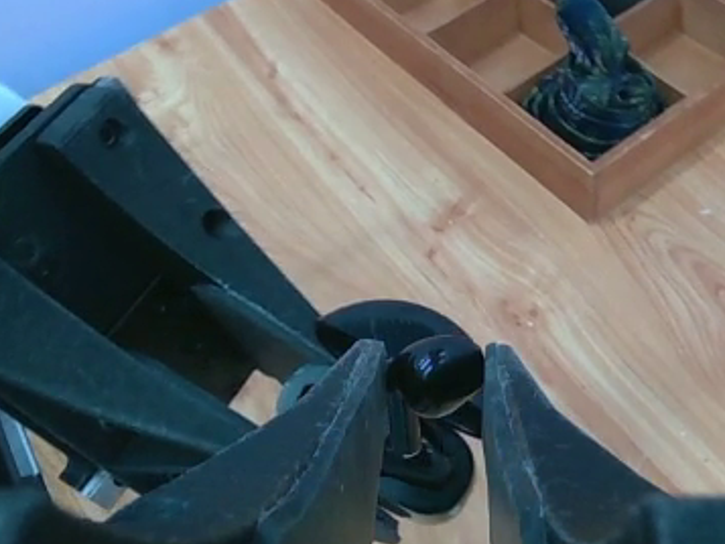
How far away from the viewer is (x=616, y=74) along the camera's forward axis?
45.3 cm

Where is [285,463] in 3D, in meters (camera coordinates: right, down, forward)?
(-0.008, 0.022, 0.091)

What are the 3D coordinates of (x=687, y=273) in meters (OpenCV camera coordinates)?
(0.193, 0.001, 0.449)

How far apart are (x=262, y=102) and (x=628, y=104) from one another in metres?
0.284

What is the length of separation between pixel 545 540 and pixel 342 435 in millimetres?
45

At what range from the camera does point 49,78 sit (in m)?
0.705

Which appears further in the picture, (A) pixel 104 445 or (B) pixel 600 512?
(A) pixel 104 445

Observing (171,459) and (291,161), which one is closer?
(171,459)

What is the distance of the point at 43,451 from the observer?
480 millimetres

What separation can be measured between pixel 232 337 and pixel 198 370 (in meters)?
0.016

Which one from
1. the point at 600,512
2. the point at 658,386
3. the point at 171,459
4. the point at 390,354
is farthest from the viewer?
the point at 658,386

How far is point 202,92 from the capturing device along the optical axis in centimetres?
63.3

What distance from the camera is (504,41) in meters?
0.586

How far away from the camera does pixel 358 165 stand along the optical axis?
1.819 feet

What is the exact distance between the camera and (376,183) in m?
0.541

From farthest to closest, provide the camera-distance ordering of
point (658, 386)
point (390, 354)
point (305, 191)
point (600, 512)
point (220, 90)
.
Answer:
point (220, 90) → point (305, 191) → point (658, 386) → point (390, 354) → point (600, 512)

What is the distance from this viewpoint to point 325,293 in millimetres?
499

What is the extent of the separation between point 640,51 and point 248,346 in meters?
0.430

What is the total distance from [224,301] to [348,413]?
99 millimetres

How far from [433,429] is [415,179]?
379 millimetres

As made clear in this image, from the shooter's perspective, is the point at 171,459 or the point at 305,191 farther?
the point at 305,191

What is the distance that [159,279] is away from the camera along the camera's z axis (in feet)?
0.729

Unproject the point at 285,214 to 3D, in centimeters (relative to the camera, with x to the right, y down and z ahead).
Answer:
(-5.0, -3.9, 54.3)
